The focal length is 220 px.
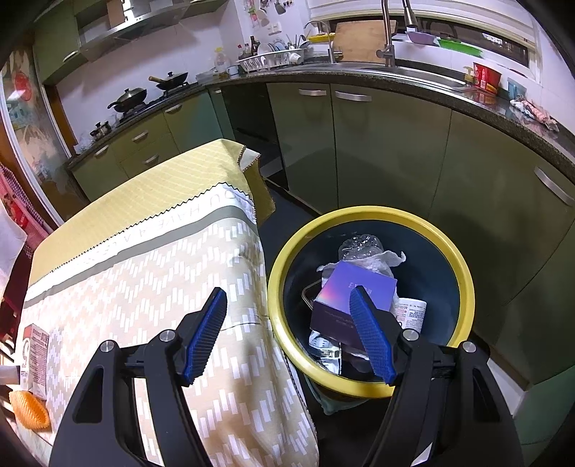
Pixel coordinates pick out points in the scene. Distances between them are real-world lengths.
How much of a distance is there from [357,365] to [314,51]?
5.280 feet

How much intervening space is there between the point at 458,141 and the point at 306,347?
21.37 inches

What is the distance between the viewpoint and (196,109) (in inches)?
56.66

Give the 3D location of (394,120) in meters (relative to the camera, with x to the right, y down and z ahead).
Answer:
(0.301, -0.323, 0.497)

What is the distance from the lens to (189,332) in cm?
7.8

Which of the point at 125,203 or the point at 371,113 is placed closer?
the point at 125,203

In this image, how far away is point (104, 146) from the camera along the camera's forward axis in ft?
3.73

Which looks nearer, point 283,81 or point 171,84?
point 283,81

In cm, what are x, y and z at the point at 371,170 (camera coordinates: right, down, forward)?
(29.2, -22.5, 68.6)

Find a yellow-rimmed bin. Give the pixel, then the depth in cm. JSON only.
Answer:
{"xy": [463, 280], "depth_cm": 18.7}

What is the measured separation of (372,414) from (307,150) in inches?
43.28

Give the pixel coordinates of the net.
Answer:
[28,409]

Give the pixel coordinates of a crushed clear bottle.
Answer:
(359,244)

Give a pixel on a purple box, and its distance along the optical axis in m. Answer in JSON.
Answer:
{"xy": [344, 287], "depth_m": 0.230}

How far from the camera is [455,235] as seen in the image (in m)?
0.52

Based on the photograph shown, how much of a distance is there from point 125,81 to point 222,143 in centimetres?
205.1

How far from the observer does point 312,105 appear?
725 mm

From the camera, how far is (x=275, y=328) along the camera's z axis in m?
0.19

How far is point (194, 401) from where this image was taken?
0.392 ft

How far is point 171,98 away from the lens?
1.28 meters

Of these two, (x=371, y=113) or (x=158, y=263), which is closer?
(x=158, y=263)
